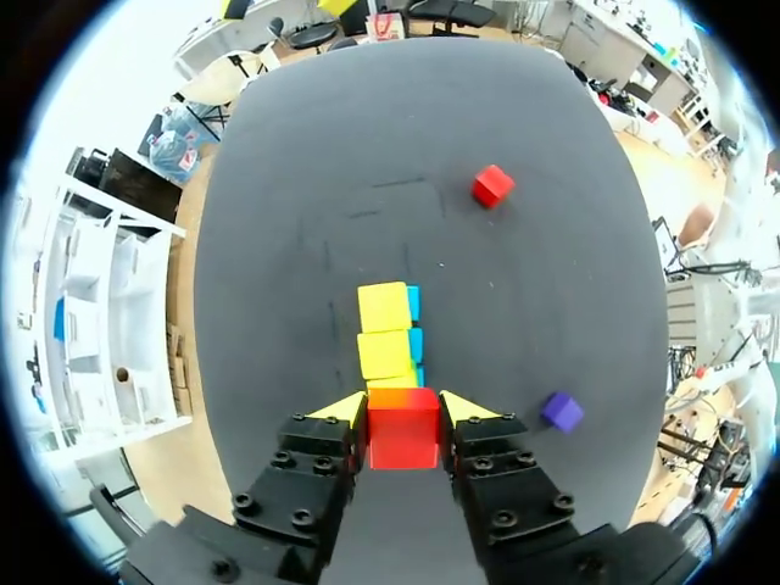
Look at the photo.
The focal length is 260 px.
Mirror the photo across its vertical centre line. From the purple cube @ <562, 411>, which way is the yellow cube @ <383, 304> now, left or right? right
Would a gripper moving from the yellow cube @ <383, 304> to the purple cube @ <562, 411> need to go rightward in the frame? yes
